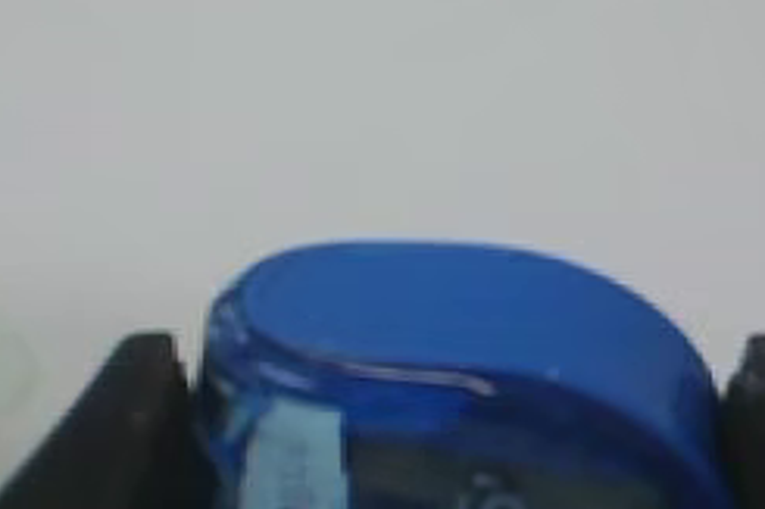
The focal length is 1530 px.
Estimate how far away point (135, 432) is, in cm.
9.8
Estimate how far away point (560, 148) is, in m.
0.48
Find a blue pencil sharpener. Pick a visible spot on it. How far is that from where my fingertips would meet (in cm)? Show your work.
Where the fingertips would meet: at (449, 374), depth ≈ 12.1 cm
Blue pencil sharpener: at (466, 504), depth ≈ 10.3 cm
Forward = object depth - fingertip depth = 10.3 - 12.1 = -1.8 cm
Right of the fingertips ≈ 0.1 cm
Down from the fingertips ≈ 0.5 cm
Total distance = √(forward² + right² + down²) = √((-1.8)² + 0.1² + 0.5²) = 1.9 cm
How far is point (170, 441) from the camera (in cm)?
10.0
